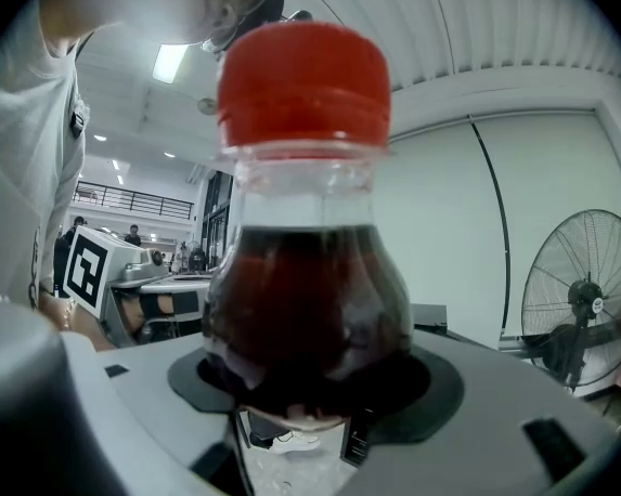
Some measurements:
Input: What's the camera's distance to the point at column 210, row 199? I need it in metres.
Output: 5.50
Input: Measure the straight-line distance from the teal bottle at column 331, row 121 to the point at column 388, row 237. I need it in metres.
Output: not visible
